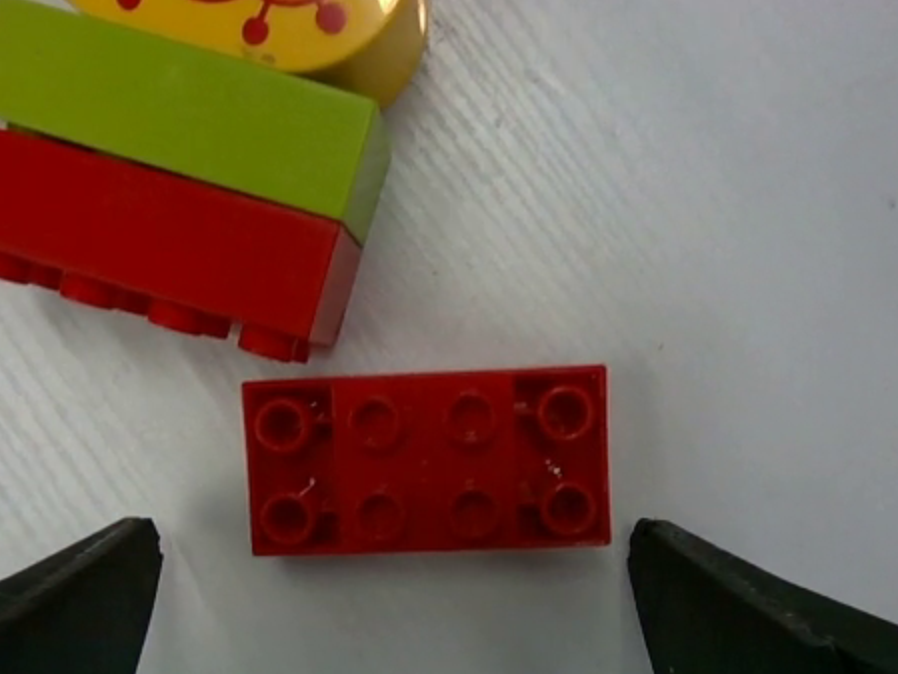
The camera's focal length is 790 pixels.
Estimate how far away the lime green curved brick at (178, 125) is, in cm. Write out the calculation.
Actual size ≈ 1.9 cm
Endpoints: (164, 168), (203, 51)
Size in pixels = √((203 - 164)² + (168 - 51)²) = 123 px
Depth = focal length · actual size / size in pixels = 790 · 1.9 / 123 = 12.2 cm
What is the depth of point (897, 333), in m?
0.146
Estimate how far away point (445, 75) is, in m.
0.147
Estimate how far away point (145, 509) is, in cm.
15.9
